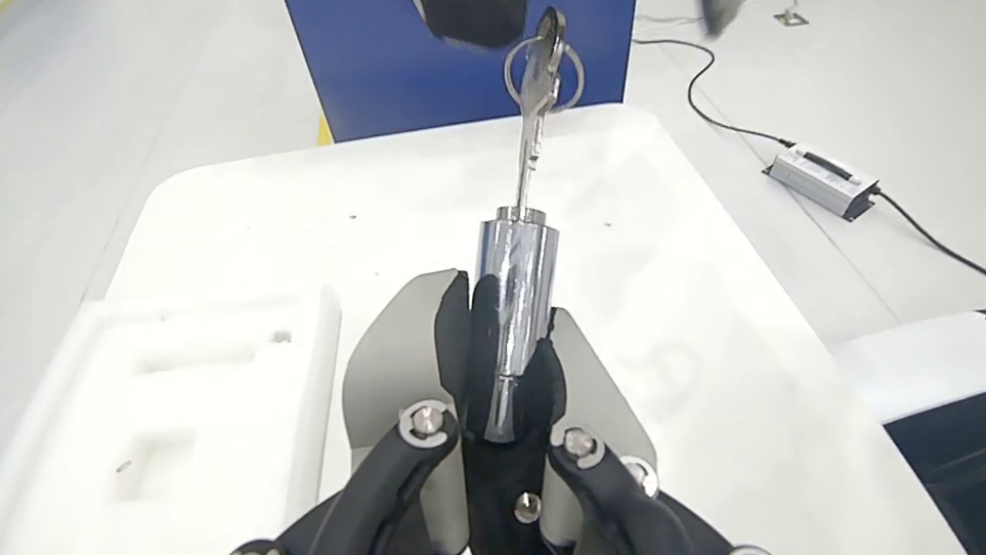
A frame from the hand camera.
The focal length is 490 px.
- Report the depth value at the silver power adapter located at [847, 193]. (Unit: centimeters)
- Close to 129.7 centimetres.
